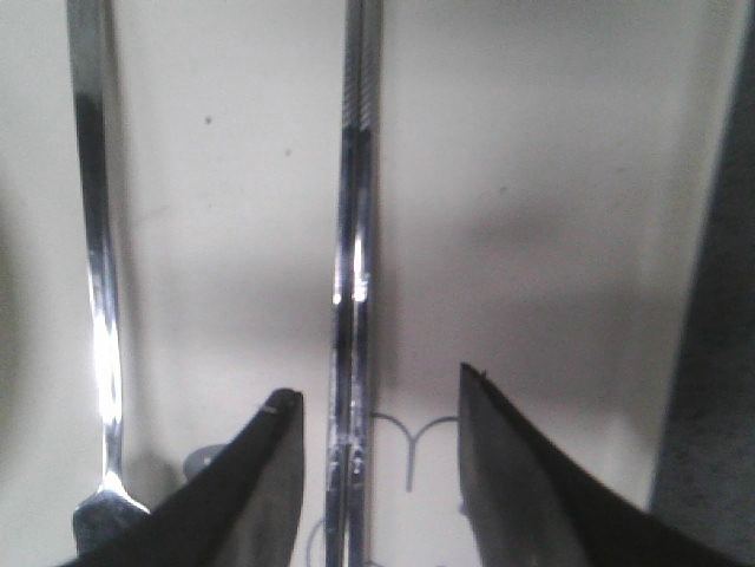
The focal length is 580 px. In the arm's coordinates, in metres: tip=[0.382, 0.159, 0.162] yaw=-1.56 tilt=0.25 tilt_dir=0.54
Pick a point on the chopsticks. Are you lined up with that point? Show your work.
Chopsticks: at (355, 297)
Going straight down, the gripper lands at: (408, 362)
Gap right in the image ≈ -0.014 m
Gap up in the image ≈ 0.019 m
Image right, in the arm's axes = (cos(yaw), sin(yaw)) = (cos(-1.56), sin(-1.56)) = (0.011, -1.000)
Image up, in the arm's axes = (-sin(yaw), cos(yaw)) = (1.000, 0.011)
Move = gap right * image right + gap up * image up = -0.014 * (0.011, -1.000) + 0.019 * (1.000, 0.011) = (0.019, 0.014) m
Target = tip + move = (0.382, 0.159) + (0.019, 0.014) = (0.401, 0.173) m
Distance to move = sqrt(0.019^2 + 0.014^2) = 0.024 m
Lined up (within 0.02 m)? 0.024 >= 0.02, so no
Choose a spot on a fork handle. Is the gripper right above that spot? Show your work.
Fork handle: at (98, 261)
Going straight down, the gripper lands at: (408, 362)
Gap right in the image ≈ -0.083 m
Gap up in the image ≈ 0.031 m
Image right, in the arm's axes = (cos(yaw), sin(yaw)) = (cos(-1.56), sin(-1.56)) = (0.011, -1.000)
Image up, in the arm's axes = (-sin(yaw), cos(yaw)) = (1.000, 0.011)
Move = gap right * image right + gap up * image up = -0.083 * (0.011, -1.000) + 0.031 * (1.000, 0.011) = (0.030, 0.083) m
Target = tip + move = (0.382, 0.159) + (0.030, 0.083) = (0.412, 0.242) m
Distance to move = sqrt(0.030^2 + 0.083^2) = 0.088 m
Lined up (within 0.02 m)? 0.088 >= 0.02, so no
